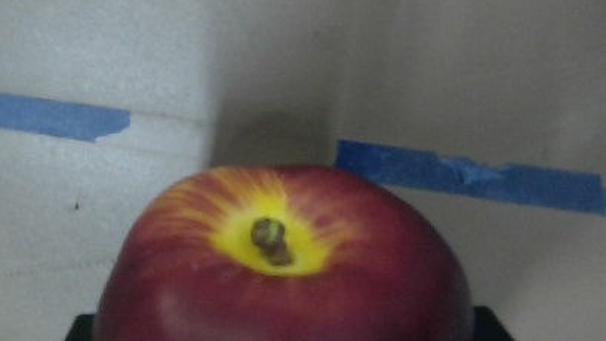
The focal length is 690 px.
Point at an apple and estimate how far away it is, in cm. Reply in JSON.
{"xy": [282, 307], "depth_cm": 11.1}
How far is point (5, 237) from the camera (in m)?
0.19
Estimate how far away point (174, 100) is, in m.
0.17
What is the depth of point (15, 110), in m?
0.18
